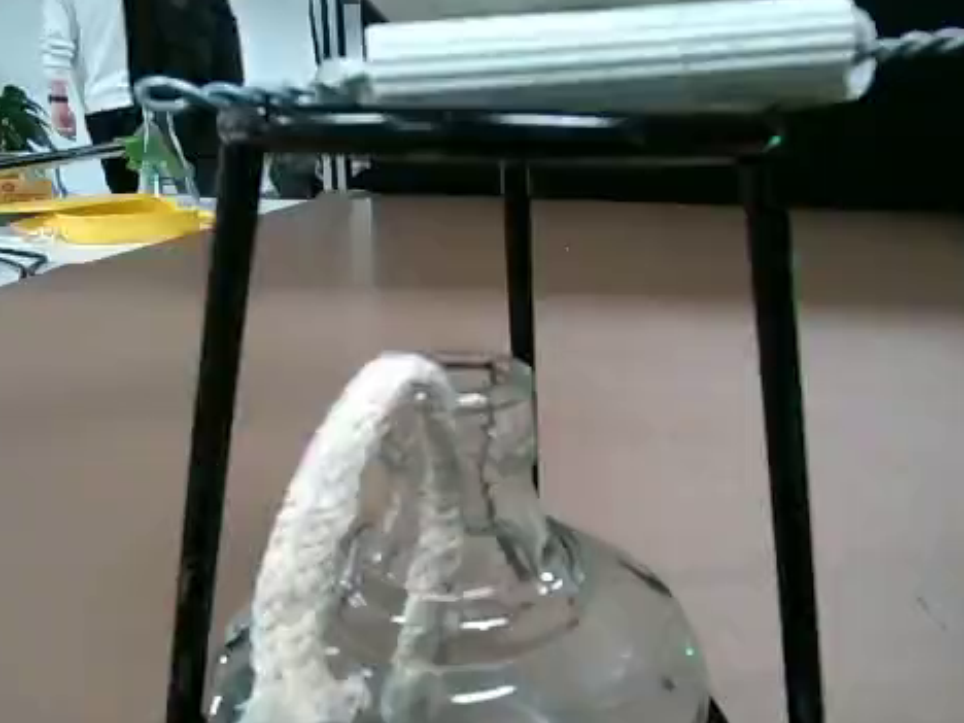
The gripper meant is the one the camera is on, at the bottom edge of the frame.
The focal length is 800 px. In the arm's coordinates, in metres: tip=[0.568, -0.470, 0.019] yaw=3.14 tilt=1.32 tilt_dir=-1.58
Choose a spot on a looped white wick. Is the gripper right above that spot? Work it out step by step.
Looped white wick: at (299, 701)
Going straight down, the gripper lands at: (474, 703)
Offset right in the picture ≈ -0.019 m
Offset up in the picture ≈ -0.044 m
Picture right, in the arm's axes = (cos(yaw), sin(yaw)) = (cos(3.14), sin(3.14)) = (-1.000, 0.002)
Picture up, in the arm's axes = (-sin(yaw), cos(yaw)) = (-0.002, -1.000)
Move = offset right × picture right + offset up × picture up = -0.019 × (-1.000, 0.002) + (-0.044) × (-0.002, -1.000) = (0.019, 0.044) m
Target = tip + move = (0.568, -0.470) + (0.019, 0.044) = (0.587, -0.426) m
Length of the move = √(0.019² + 0.044²) = 0.048 m
Lined up (within 0.02 m)? 0.048 ≥ 0.02, so no
